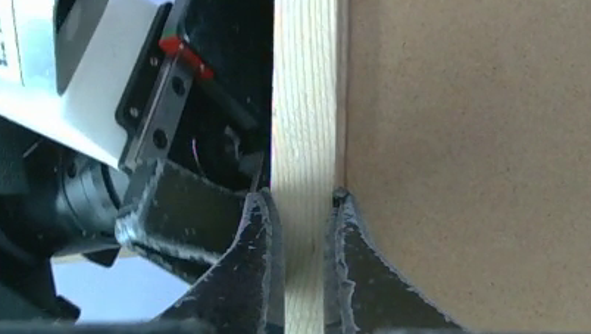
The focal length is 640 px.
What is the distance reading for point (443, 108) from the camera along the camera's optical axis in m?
0.17

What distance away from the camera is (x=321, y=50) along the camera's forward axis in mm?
133

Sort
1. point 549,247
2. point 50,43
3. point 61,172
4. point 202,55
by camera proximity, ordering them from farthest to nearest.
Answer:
point 61,172
point 202,55
point 549,247
point 50,43

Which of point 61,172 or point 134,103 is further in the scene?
point 61,172

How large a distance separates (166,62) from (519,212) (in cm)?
11.1

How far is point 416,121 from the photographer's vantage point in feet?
0.54

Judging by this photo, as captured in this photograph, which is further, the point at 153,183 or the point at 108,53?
the point at 108,53

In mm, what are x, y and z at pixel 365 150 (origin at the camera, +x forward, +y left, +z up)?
(164, -18, 4)

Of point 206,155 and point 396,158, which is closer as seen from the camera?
point 396,158

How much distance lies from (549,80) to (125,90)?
0.385 ft

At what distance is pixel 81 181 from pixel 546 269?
16.1cm

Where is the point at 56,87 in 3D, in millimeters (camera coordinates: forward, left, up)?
(163, 61, 20)

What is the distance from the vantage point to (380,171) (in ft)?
0.54

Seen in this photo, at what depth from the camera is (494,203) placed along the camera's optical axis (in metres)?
0.17

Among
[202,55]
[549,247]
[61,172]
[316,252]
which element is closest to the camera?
[316,252]

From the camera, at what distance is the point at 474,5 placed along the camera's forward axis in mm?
162

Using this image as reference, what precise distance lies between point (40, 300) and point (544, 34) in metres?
0.20

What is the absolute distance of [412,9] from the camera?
0.529 ft

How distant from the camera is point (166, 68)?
192mm

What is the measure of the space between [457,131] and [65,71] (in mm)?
103

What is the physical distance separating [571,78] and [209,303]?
124 millimetres

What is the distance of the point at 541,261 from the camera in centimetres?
17.1

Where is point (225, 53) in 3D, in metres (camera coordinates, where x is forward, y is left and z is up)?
(0.205, 0.022, 0.037)
